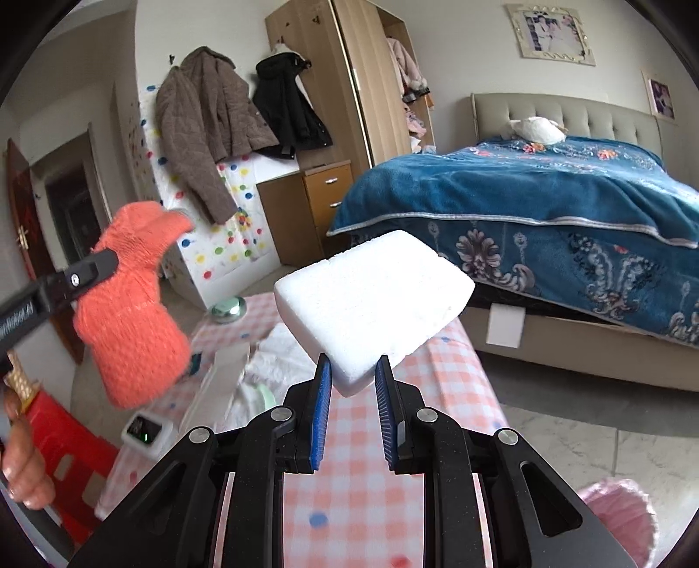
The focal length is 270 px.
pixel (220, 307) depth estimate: 18 in
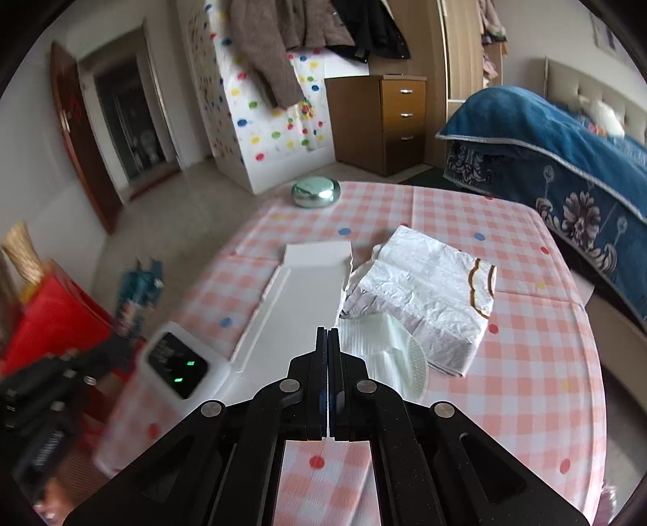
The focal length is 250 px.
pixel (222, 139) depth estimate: 52 in
